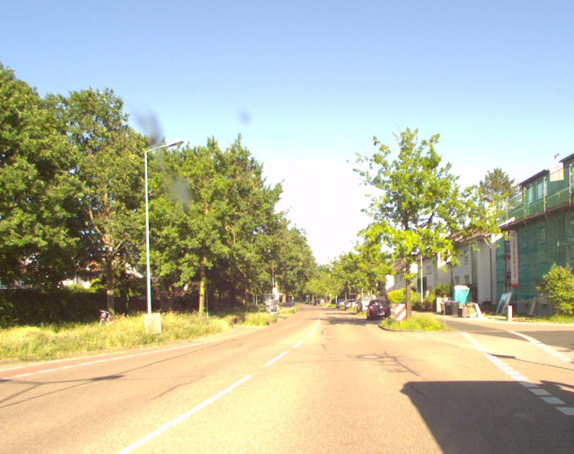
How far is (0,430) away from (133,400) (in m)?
2.08

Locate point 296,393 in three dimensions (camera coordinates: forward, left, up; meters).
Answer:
(7.93, -0.17, -2.71)

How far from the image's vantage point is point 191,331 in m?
23.5

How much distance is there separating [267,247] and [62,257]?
609 inches

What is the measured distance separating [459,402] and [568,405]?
147cm

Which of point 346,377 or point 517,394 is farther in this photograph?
point 346,377

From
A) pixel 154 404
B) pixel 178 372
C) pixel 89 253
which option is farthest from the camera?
pixel 89 253

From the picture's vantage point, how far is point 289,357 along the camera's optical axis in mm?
13008

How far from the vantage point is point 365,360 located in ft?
39.3

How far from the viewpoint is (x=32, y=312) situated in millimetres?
32067

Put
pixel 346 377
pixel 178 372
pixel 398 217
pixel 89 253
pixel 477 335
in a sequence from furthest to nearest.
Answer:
pixel 89 253 > pixel 398 217 > pixel 477 335 > pixel 178 372 > pixel 346 377

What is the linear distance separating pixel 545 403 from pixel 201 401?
5.19m

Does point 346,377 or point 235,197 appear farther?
point 235,197

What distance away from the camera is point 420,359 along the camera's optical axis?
1192cm

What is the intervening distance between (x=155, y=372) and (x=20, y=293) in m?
23.7

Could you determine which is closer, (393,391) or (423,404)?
(423,404)

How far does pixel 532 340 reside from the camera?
48.5ft

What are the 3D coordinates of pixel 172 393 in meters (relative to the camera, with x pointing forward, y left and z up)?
(8.33, 1.93, -2.82)

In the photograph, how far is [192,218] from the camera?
88.9ft

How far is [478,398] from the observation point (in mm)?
7244

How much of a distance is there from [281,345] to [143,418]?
1057 centimetres

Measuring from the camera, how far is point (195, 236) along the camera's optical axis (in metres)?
29.2

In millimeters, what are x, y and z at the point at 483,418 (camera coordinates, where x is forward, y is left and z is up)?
(5991, -2532, -2415)
